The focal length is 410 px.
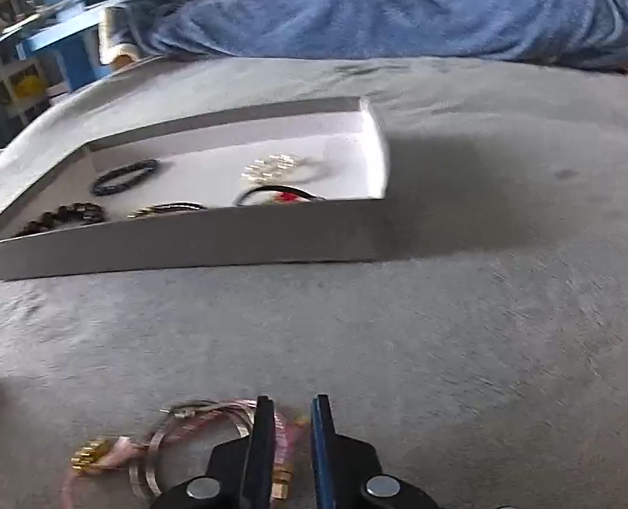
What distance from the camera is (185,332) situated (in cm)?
18.5

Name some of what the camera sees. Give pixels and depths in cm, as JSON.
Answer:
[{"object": "tray", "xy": [187, 247], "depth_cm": 21.6}]

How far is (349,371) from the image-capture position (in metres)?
0.157

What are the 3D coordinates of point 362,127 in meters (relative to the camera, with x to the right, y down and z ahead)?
(0.044, -0.114, 0.352)

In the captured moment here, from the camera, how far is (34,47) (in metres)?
1.324

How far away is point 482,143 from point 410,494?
1.120 ft

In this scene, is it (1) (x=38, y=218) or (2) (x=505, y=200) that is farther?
(1) (x=38, y=218)

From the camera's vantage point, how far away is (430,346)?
16.3cm

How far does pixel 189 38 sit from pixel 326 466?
110.7cm

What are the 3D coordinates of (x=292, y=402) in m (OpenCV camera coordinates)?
(-0.008, 0.056, 0.148)

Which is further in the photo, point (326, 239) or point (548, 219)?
point (548, 219)

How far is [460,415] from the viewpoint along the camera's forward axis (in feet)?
0.442

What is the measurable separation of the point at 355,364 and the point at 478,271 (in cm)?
8.6

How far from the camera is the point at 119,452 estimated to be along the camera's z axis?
0.421ft

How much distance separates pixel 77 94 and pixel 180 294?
77.7 cm

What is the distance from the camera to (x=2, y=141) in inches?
64.99

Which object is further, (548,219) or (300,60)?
(300,60)

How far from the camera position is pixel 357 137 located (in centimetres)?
34.7
